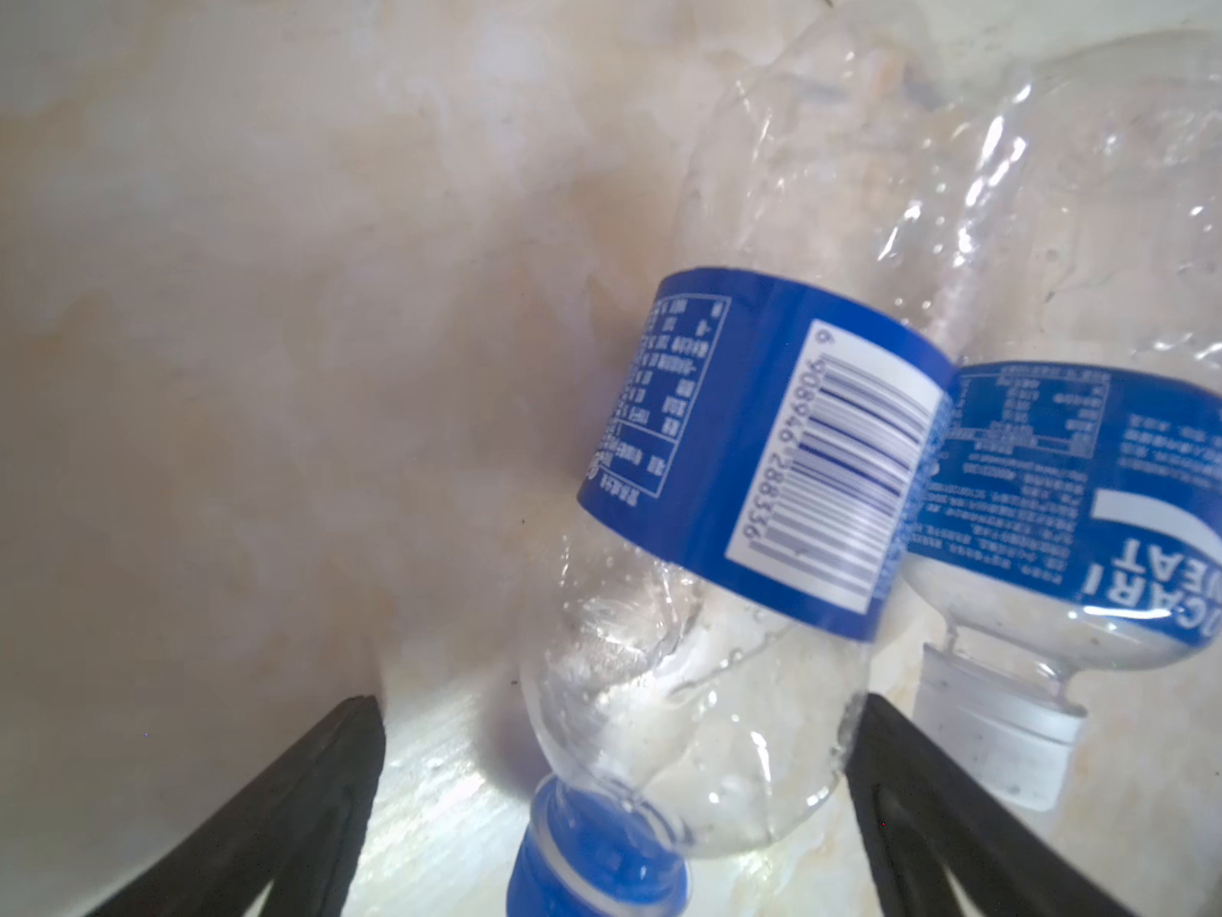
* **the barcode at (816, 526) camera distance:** 2.8 in
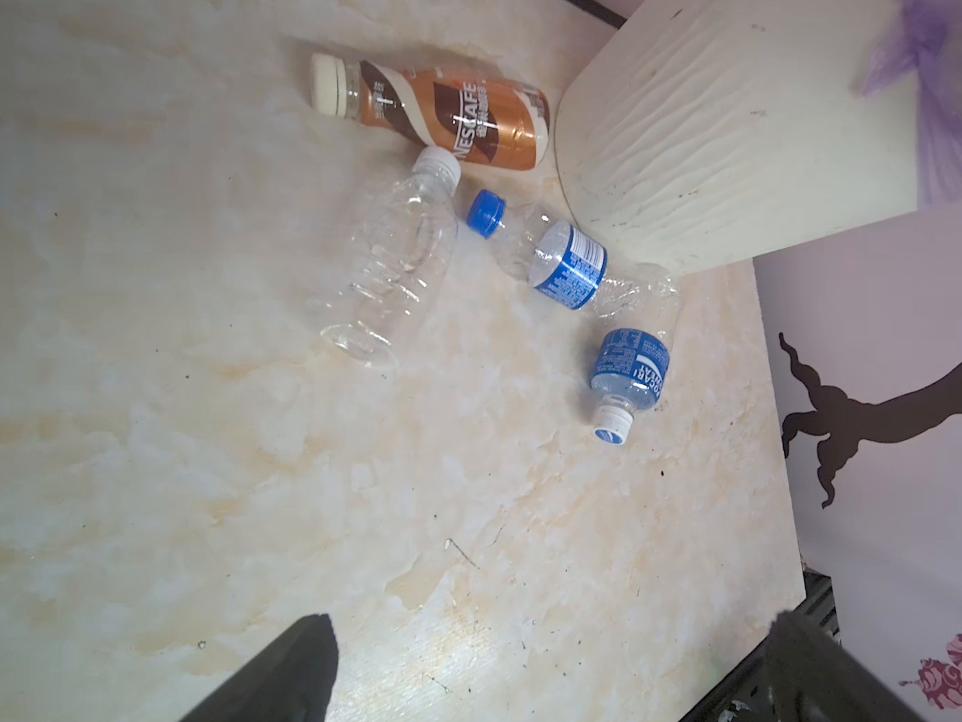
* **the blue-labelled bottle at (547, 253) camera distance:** 14.2 in
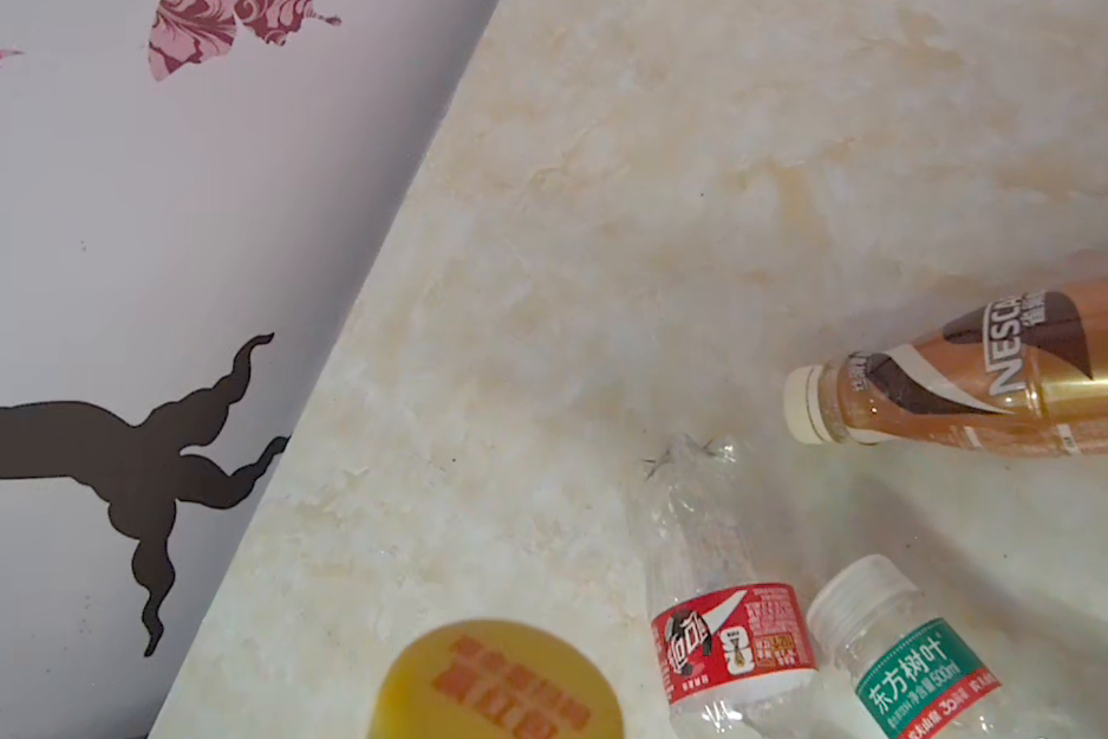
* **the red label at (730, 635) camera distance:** 11.7 in
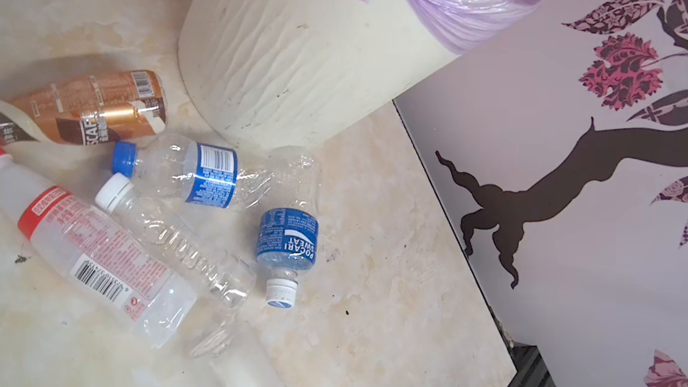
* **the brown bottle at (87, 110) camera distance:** 13.5 in
